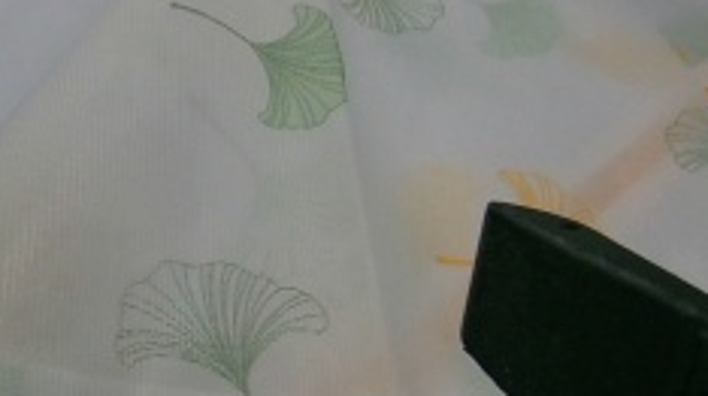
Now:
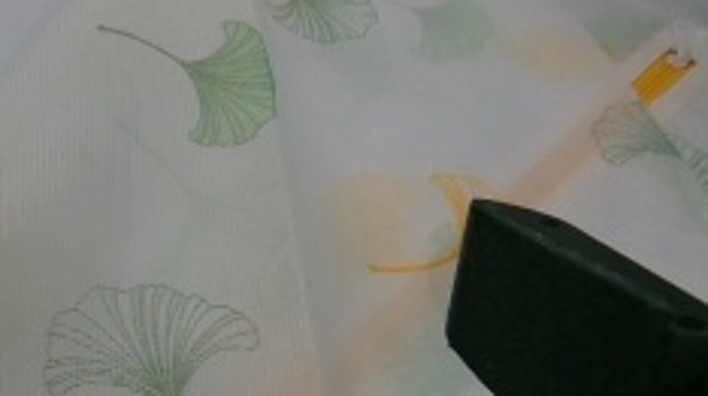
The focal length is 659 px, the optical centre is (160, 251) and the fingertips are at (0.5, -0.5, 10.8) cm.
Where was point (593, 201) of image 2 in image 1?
[664, 205]
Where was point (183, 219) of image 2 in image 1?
[252, 199]
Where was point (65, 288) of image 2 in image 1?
[136, 260]
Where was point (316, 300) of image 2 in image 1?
[384, 288]
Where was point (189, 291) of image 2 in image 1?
[257, 271]
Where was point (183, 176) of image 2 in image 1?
[252, 157]
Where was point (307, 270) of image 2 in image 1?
[375, 257]
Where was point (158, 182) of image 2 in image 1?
[228, 162]
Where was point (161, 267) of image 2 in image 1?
[230, 246]
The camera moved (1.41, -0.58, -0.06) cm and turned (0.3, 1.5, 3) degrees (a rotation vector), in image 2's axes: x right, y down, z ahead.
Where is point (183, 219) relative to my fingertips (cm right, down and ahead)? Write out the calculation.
Same point in image 1: (252, 199)
Lens distortion: small
Corrected for the turn = (252, 199) rotated by (-0.3, -1.5, -3) degrees = (232, 198)
Parallax in x = 232 - 183 = 49 px
Pixels from centre = 232 - 160 = 72 px
Depth = (focal length * move right - pixels from centre * move ahead) / parallax = (659 * 1.41 - 72 * (-0.06)) / 49 = (929.19 - (-4.32)) / 49 = 933.51 / 49 = 19.1 cm
Right of the camera = (x - centre x) * depth / focal length = (183 - 160) * 19.1 / 659 = 0.7 cm
Down from the camera = (y - centre y) * depth / focal length = (219 - 251) * 19.1 / 659 = -0.9 cm
From the fingertips = (right, down, depth) - fingertips = (0.7, -0.9, 19.1) - (0.5, -0.5, 10.8) = (0.2, -0.4, 8.3) cm
If I closed now, would that point be between the fingertips? no
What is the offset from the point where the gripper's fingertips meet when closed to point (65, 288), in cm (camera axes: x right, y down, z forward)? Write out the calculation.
Same point in image 1: (136, 260)
Lens distortion: small
Corrected for the turn = (136, 260) rotated by (-0.3, -1.5, -3) degrees = (119, 265)
Parallax in x = 119 - 65 = 54 px
Pixels from centre = 119 - 160 = -41 px
Depth = (focal length * move right - pixels from centre * move ahead) / parallax = (659 * 1.41 - (-41) * (-0.06)) / 54 = (929.19 - 2.46) / 54 = 926.73 / 54 = 17.2 cm
Right of the camera = (x - centre x) * depth / focal length = (65 - 160) * 17.2 / 659 = -2.5 cm
Down from the camera = (y - centre y) * depth / focal length = (288 - 251) * 17.2 / 659 = 1.0 cm
From the fingertips = (right, down, depth) - fingertips = (-2.5, 1.0, 17.2) - (0.5, -0.5, 10.8) = (-3.0, 1.5, 6.4) cm
If I closed now, would that point be between the fingertips? no
